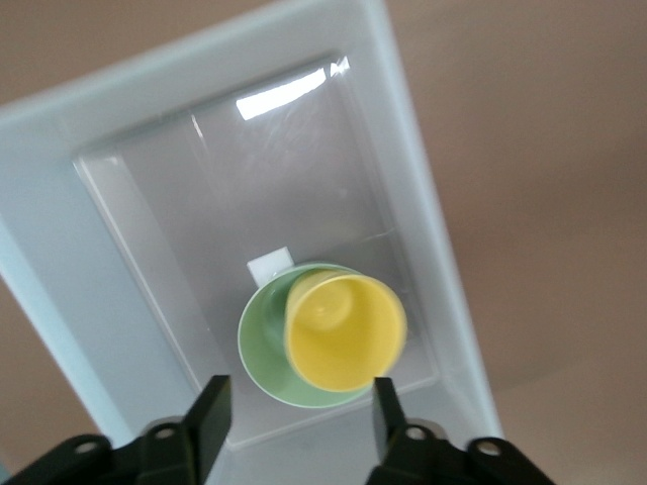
Distance of point (546, 396) from the lens, in cm? -> 37.7 centimetres.
The cup near (346, 329) is how far from the camera, in cm? -> 30.9 centimetres.
Judge whether point (105, 196) lies more than 70 centimetres away from the camera. True or false? -> False.
How much distance separates the camera from point (341, 109), in cm? -> 29.6 centimetres.
Which is at a greater distance from the camera, point (584, 379) or point (540, 132)? -> Point (584, 379).
need distance the small white tag near (270, 265) to the cup near (346, 329)
I need it in cm. -> 8.2 centimetres.
